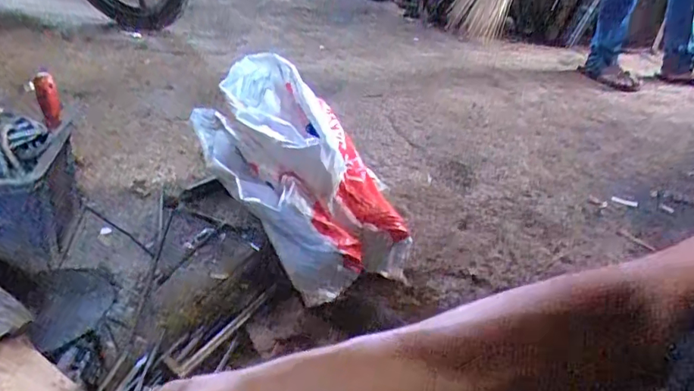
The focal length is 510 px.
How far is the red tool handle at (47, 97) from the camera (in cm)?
79.2
